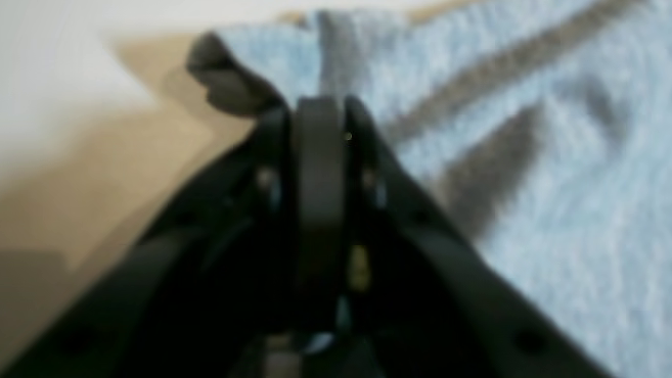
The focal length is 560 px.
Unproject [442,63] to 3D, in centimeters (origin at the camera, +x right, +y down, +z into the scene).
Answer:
(2.3, -2.7, 11.9)

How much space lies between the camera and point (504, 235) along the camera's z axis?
117 mm

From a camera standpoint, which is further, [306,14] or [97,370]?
[306,14]

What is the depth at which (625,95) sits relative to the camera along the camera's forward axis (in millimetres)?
117

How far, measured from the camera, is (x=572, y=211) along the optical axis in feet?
0.395

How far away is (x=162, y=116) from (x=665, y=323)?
4.58 inches

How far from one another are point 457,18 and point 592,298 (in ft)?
0.217

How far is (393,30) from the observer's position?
0.385 ft

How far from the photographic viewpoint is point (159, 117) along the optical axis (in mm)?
119

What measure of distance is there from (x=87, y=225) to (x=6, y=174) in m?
0.021

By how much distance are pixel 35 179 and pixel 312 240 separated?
0.210 feet

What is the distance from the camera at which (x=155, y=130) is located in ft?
0.391

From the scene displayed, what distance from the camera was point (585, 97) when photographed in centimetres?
12.0

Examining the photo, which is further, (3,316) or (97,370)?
(3,316)

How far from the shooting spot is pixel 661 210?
0.403ft

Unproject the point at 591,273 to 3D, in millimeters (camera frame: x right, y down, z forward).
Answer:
(54, 18, 122)

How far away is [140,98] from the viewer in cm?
11.9

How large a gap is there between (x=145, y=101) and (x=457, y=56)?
0.068 meters

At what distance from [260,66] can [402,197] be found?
4.6 cm

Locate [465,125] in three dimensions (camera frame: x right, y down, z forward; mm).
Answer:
(28, -14, 120)
